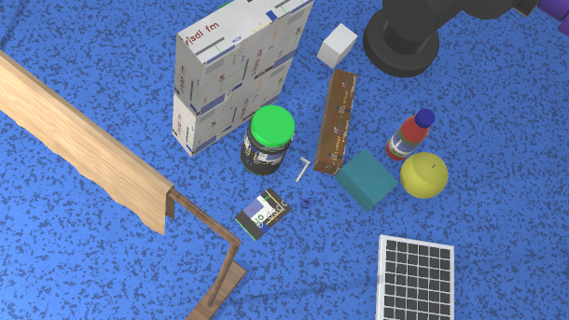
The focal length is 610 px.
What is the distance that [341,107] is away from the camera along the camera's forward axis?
108.2 cm

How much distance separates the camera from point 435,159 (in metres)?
1.04

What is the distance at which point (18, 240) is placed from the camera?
92.8 centimetres

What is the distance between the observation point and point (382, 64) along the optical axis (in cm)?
116.4

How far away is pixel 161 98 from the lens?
1072 mm

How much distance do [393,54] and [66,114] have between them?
0.70 m

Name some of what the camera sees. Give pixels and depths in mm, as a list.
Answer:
- jar [267,140]: 933 mm
- bottle [409,134]: 1030 mm
- block [337,46]: 1126 mm

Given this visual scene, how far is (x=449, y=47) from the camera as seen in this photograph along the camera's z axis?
1237mm

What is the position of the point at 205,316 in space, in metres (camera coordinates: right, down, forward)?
(-0.122, 0.242, 0.926)

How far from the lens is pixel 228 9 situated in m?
0.81

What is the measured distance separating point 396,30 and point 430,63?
0.13m

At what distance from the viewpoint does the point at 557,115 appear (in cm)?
122.0

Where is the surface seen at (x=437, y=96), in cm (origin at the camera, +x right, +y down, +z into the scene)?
(29.0, -12.0, 118.4)

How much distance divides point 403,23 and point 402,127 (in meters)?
0.18
